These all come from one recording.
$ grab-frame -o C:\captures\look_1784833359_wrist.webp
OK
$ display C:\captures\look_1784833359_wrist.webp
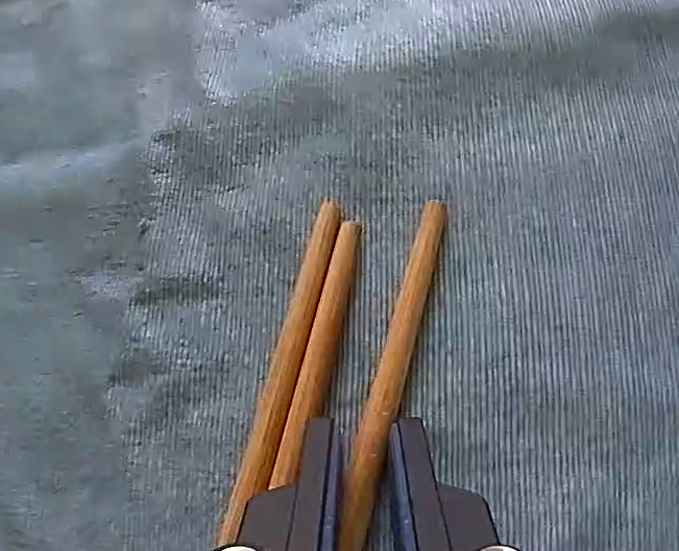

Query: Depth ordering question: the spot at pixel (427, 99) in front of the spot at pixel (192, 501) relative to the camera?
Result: Nope.
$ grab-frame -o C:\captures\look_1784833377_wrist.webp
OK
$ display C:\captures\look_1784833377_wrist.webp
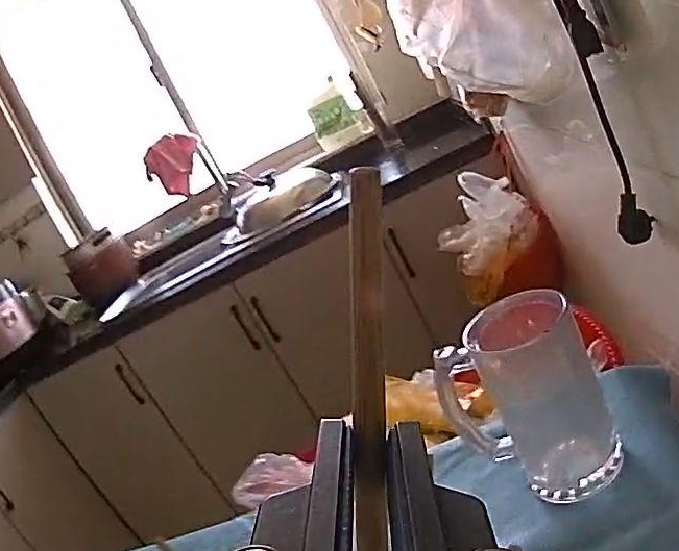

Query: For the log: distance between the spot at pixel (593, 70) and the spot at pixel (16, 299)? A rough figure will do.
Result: 169 centimeters.
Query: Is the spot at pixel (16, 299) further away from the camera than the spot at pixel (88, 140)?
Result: Nope.
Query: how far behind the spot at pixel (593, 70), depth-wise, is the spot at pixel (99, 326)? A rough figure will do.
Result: 108 centimeters.
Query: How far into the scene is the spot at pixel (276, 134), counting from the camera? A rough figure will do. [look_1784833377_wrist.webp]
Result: 203 centimeters.
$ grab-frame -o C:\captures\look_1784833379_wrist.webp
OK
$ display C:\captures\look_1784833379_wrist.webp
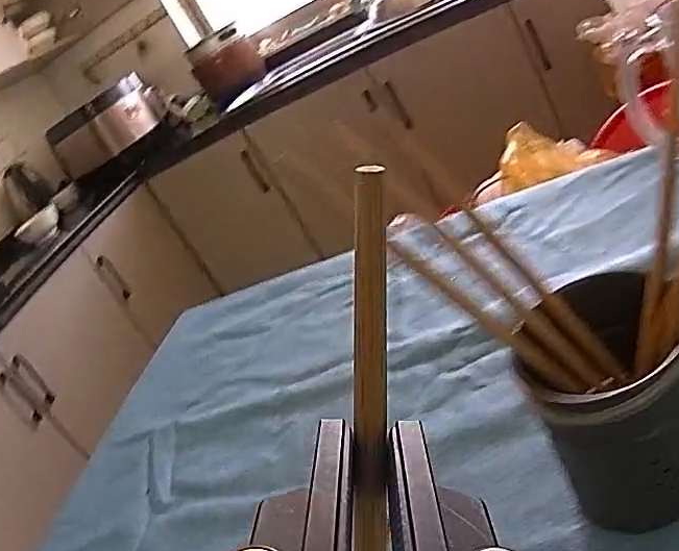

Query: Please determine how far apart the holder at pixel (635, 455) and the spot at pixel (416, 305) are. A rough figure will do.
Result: 31 centimeters.
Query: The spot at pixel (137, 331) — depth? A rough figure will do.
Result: 157 centimeters.
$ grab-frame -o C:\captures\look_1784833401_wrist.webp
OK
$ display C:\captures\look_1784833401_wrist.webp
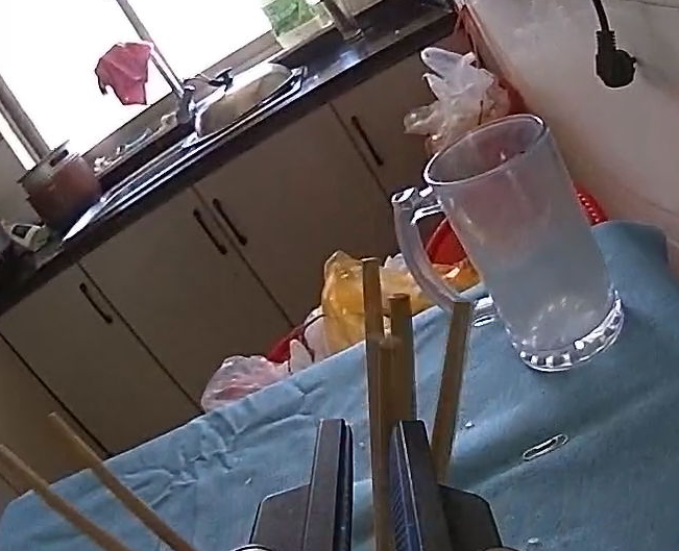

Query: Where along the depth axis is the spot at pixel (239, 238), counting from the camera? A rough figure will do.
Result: 150 centimeters.
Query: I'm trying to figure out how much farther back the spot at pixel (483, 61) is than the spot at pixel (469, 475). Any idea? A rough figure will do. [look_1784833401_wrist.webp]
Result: 84 centimeters.
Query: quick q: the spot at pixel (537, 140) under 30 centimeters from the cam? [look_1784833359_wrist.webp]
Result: Yep.
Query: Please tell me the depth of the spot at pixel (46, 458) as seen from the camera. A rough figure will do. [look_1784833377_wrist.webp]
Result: 162 centimeters.
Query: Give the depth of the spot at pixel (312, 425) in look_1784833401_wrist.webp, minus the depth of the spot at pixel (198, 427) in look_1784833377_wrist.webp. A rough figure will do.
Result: -118 centimeters.
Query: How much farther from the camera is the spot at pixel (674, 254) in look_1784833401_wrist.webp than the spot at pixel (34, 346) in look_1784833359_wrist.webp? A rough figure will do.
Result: 55 centimeters.
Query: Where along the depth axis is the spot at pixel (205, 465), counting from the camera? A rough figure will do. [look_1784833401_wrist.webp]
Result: 52 centimeters.
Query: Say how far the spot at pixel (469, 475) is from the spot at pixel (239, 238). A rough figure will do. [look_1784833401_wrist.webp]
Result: 120 centimeters.
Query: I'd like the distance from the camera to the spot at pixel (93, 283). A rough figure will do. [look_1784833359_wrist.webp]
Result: 16 centimeters.
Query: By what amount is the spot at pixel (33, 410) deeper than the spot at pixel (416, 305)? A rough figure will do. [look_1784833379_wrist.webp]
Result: 67 centimeters.
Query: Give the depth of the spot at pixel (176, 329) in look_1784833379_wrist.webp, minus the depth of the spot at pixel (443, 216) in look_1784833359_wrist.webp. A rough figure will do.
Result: 60 centimeters.
